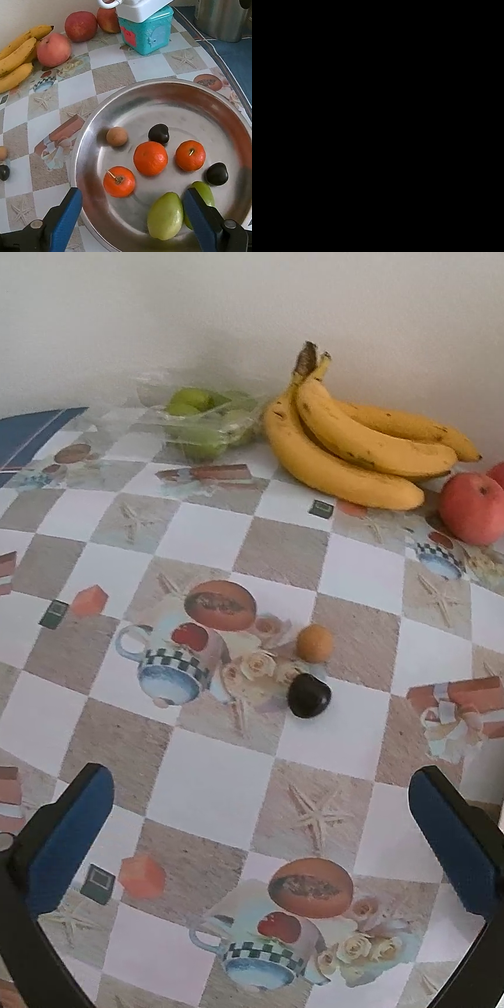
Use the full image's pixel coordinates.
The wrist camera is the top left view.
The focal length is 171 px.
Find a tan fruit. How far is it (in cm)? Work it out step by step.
Location: (116, 136)
Endpoints: (106, 136), (127, 136)
Span in pixels = 127 − 106 = 21 px
Real span ≈ 2.8 cm
Distance from the camera = focal length × real span / span in pixels = 171 × 2.8 / 21 = 22.8 cm
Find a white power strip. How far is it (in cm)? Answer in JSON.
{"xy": [146, 15], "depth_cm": 19.4}
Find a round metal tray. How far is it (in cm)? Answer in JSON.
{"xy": [238, 121], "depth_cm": 19.2}
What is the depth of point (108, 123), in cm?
22.9
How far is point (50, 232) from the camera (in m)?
0.066
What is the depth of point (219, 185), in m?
0.197
